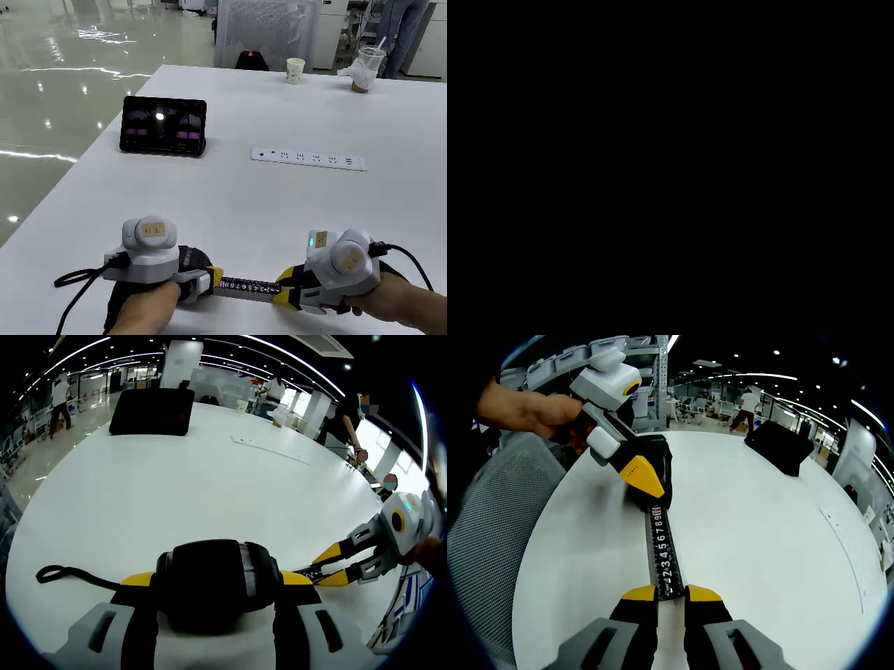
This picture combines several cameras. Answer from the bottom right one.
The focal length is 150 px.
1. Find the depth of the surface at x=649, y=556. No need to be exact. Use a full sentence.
The camera is separated from the surface at x=649, y=556 by 15 cm.
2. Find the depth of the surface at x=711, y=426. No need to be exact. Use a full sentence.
The camera is separated from the surface at x=711, y=426 by 333 cm.
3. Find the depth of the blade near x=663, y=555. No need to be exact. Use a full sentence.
The camera is separated from the blade near x=663, y=555 by 13 cm.
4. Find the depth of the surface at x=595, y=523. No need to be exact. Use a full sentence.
The camera is separated from the surface at x=595, y=523 by 18 cm.
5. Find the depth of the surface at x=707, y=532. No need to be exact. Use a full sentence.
The camera is separated from the surface at x=707, y=532 by 18 cm.
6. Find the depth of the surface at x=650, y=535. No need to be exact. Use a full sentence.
The camera is separated from the surface at x=650, y=535 by 15 cm.
